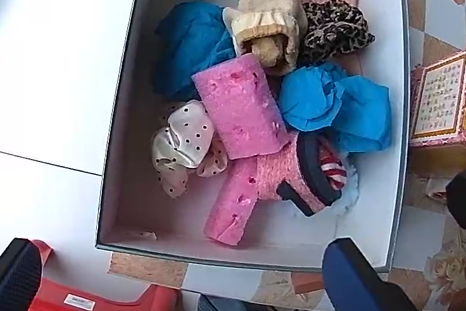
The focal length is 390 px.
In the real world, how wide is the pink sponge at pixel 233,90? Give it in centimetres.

Close to 4.6 centimeters.

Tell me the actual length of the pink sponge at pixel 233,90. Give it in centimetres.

Best guess, 6.7 centimeters.

